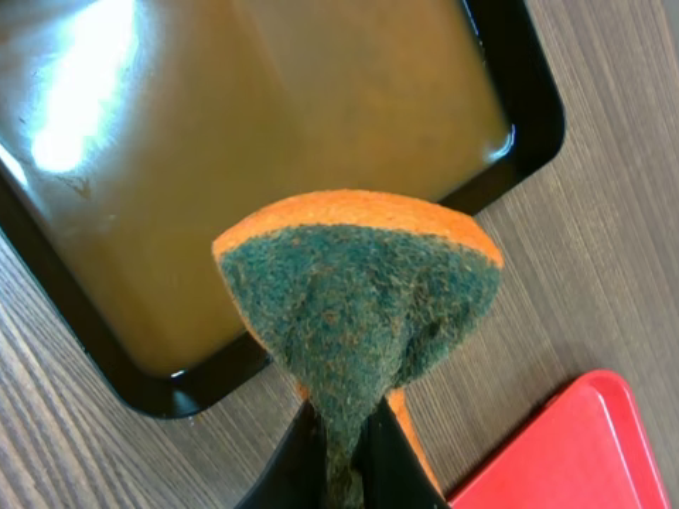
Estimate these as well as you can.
> Is the spot at [70, 139] more in the foreground than the spot at [364, 344]?
No
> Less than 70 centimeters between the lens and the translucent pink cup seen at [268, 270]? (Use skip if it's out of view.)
skip
